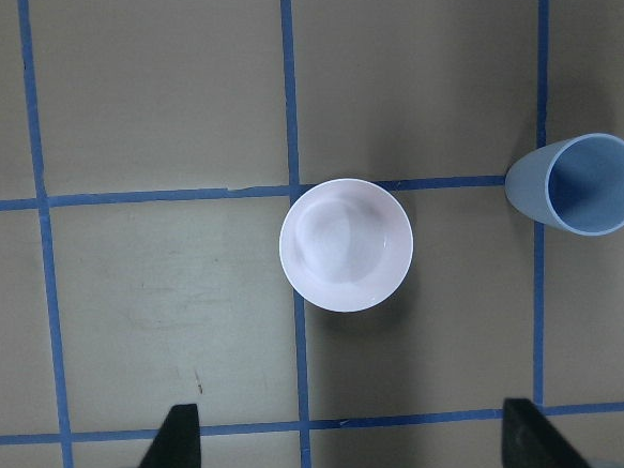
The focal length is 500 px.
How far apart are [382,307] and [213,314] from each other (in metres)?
0.167

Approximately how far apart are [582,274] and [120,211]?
1.497 feet

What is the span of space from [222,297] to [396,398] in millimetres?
203

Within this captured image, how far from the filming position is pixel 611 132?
481 millimetres

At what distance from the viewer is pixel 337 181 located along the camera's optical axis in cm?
44.0

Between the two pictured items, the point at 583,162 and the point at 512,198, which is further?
the point at 512,198

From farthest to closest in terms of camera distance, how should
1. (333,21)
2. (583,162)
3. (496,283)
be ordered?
1. (496,283)
2. (333,21)
3. (583,162)

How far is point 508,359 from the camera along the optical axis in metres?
0.500

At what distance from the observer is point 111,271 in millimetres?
479

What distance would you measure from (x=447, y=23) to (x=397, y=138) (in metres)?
0.115

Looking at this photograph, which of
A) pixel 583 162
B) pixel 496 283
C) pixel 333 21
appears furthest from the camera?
pixel 496 283

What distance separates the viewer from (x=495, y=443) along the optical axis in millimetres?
510

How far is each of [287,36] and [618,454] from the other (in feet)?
1.763

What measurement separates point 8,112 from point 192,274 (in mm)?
227

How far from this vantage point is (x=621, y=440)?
51.3cm

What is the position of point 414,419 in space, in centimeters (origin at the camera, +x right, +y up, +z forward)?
(10.4, -18.8, 50.4)

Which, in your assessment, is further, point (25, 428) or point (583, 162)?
point (25, 428)

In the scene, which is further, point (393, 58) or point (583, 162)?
point (393, 58)

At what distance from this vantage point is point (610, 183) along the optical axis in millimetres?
413

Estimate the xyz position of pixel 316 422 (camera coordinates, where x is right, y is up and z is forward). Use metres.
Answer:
(0.004, -0.191, 0.502)

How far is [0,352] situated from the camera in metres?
0.484

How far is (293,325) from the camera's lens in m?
0.490

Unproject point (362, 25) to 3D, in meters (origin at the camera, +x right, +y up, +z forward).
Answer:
(0.047, 0.194, 0.461)
